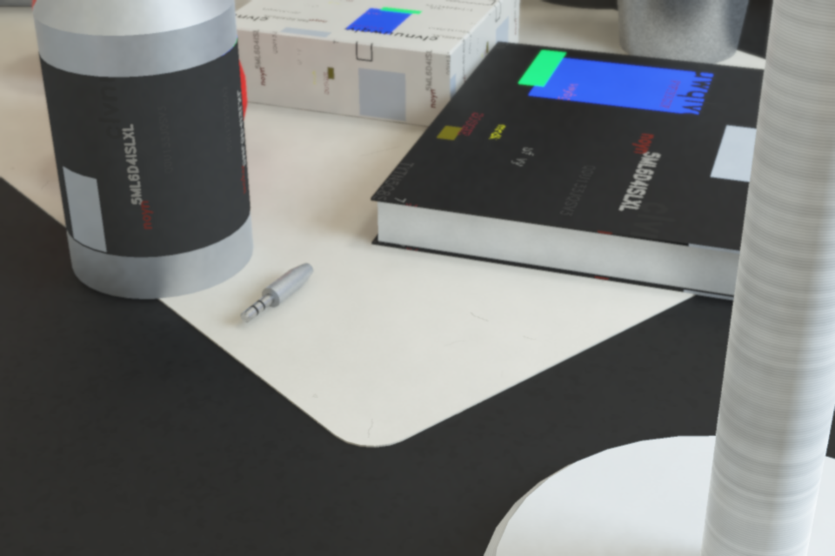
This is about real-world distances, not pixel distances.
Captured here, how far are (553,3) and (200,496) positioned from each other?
1.340 ft

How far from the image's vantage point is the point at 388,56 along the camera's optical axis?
0.524 metres

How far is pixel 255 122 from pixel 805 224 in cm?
34.3

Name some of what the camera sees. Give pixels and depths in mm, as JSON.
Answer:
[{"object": "plug", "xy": [279, 290], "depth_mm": 409}]

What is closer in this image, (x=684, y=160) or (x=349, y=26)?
(x=684, y=160)

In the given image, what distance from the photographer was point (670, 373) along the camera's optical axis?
1.244ft

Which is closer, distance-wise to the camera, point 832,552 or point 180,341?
point 832,552

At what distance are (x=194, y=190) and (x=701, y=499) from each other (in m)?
0.183

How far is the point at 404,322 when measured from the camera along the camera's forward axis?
403 millimetres

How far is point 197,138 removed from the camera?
39.6cm

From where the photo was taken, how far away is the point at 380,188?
444 millimetres

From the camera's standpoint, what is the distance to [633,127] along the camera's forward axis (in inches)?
19.21

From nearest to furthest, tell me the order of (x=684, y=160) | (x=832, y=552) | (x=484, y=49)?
(x=832, y=552)
(x=684, y=160)
(x=484, y=49)

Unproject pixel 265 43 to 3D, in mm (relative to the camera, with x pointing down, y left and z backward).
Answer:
(-97, 62, -540)

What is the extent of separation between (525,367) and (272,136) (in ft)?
0.621

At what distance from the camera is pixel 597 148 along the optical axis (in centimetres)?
47.2

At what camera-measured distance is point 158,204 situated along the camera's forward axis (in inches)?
15.76

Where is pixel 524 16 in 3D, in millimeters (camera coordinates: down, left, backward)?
(-130, -53, -652)
